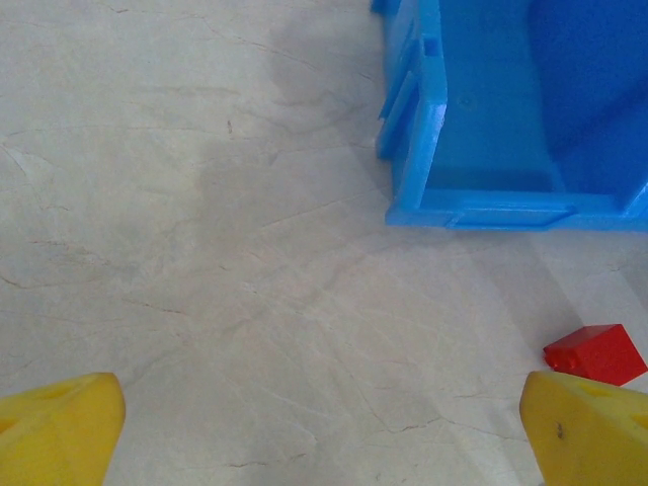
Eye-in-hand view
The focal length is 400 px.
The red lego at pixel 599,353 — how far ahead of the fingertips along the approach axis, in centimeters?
12.2 centimeters
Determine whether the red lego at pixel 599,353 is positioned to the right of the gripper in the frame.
yep
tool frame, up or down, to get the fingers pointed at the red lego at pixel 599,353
down
